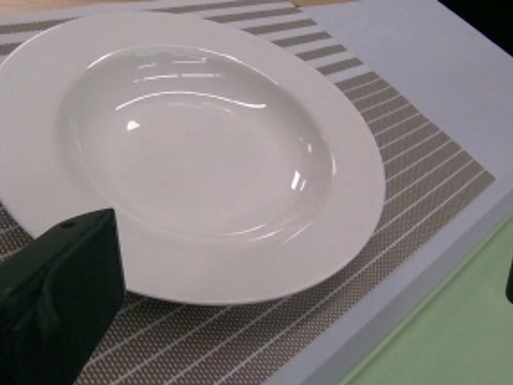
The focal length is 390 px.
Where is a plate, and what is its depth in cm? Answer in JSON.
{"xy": [157, 119], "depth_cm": 24.3}
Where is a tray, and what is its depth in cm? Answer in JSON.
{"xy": [465, 371], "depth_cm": 21.1}
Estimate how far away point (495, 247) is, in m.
0.278
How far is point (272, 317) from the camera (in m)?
0.199
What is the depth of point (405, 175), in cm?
30.1
